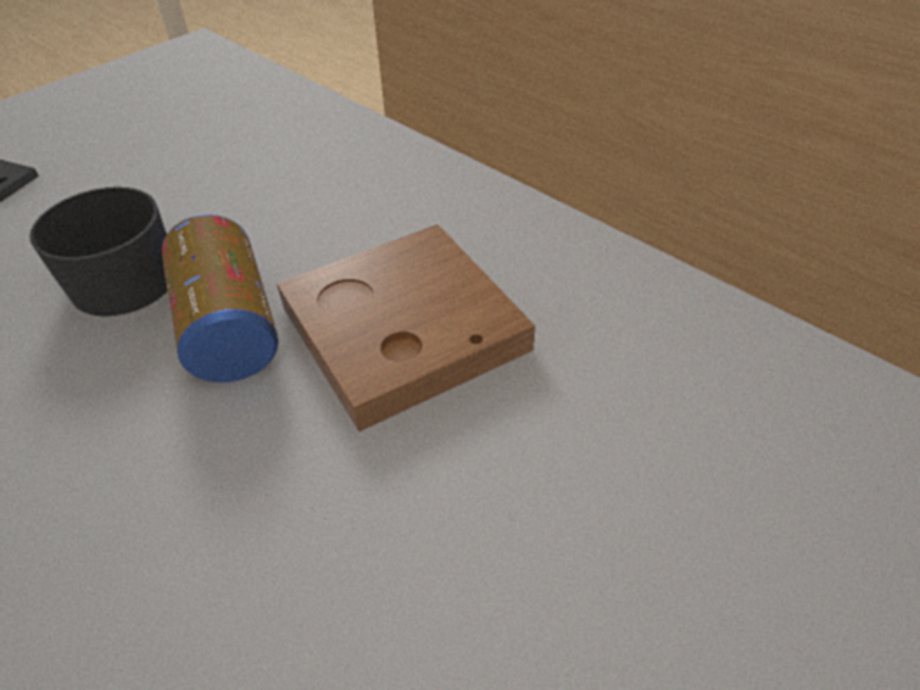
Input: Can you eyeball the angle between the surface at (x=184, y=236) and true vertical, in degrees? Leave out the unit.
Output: 71
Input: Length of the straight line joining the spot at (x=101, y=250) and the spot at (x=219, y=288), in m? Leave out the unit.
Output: 0.19
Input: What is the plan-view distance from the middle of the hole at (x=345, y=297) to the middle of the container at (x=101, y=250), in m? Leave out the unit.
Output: 0.20
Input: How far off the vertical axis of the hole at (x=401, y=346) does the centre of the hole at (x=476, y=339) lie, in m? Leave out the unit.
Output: 0.05
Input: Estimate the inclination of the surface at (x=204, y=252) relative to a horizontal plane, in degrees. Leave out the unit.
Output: 2
